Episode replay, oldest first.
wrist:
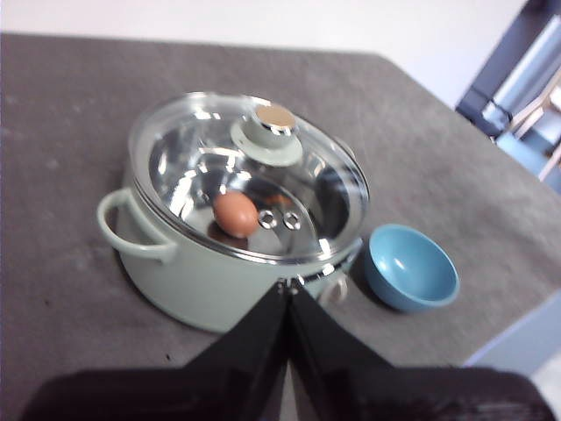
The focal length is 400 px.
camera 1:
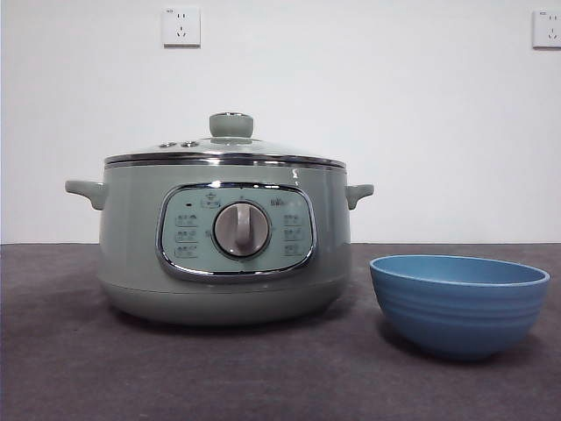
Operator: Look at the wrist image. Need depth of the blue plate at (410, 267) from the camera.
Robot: about 52.8 cm
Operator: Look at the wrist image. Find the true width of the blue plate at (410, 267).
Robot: about 11.5 cm
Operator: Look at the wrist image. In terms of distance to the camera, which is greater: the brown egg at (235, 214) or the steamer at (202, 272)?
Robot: the brown egg
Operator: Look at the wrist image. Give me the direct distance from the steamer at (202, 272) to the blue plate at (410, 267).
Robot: about 31.2 cm
